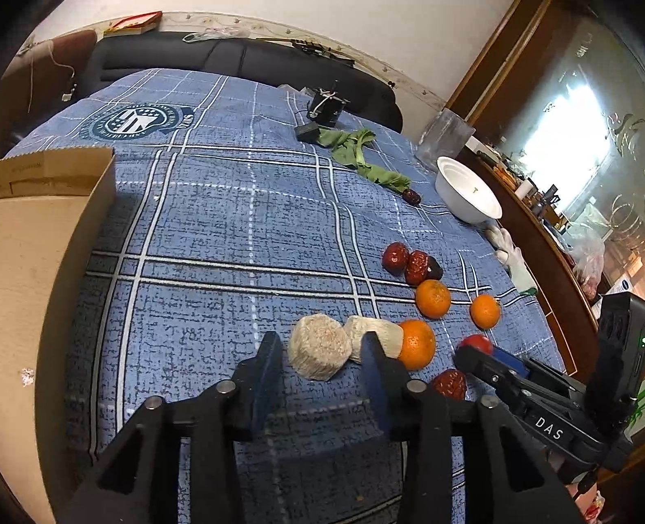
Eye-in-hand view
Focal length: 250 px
### Along the viewing direction, how far away is pixel column 118, row 375, in metres? Number only.
0.078

### Pixel column 250, row 90 to pixel column 312, row 294, how far, in metres? Number only.
0.466

### Please tell me whether pixel column 250, row 90 or pixel column 312, row 294 is farther from the camera.
pixel column 250, row 90

### In three-dimensional space, how far apart are pixel column 351, row 393 and pixel column 118, row 375, in metres? Number only.
0.121

### What is the true 3D distance from pixel column 307, row 107 to pixel column 214, row 124, in metres? Number only.
0.258

### Ranking pixel column 214, row 124 and pixel column 351, row 393 by distance from the camera, which comes out farther?
pixel column 214, row 124

### What's nearer the camera in this picture, pixel column 144, row 213 or pixel column 307, row 107?
pixel column 144, row 213

